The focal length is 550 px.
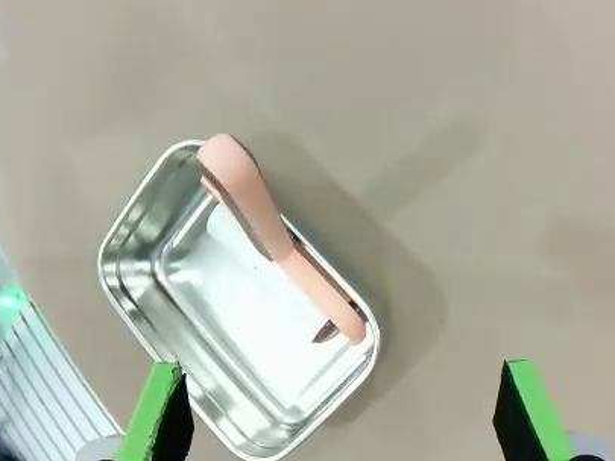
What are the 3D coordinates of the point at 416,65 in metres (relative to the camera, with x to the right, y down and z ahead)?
(0.069, -0.106, 0.339)

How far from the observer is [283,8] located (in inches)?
14.95

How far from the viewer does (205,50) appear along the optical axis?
0.41m

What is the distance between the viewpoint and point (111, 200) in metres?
0.43

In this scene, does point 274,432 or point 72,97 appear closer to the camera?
point 274,432

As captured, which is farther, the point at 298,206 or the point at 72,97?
the point at 72,97

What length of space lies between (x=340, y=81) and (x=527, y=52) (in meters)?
0.12

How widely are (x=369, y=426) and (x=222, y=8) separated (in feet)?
1.06

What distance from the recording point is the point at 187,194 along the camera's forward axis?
379 mm

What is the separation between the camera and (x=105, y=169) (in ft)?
1.44

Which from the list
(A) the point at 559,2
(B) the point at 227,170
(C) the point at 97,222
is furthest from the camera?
(C) the point at 97,222

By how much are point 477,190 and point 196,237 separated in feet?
0.66

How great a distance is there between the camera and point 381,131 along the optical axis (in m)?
0.35

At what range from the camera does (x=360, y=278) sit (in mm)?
348

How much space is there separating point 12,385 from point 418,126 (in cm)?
67.6

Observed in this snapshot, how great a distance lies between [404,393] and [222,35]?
0.29 meters

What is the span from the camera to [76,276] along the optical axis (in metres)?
0.45

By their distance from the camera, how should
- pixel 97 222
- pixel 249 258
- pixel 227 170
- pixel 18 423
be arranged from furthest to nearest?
pixel 18 423, pixel 97 222, pixel 249 258, pixel 227 170

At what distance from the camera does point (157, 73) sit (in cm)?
42.3

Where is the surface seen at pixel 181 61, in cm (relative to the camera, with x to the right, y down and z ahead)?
(-10.0, -13.3, 41.4)

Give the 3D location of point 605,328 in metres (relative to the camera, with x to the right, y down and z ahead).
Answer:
(0.174, 0.057, 0.287)

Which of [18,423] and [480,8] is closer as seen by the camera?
[480,8]

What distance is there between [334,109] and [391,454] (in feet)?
0.75
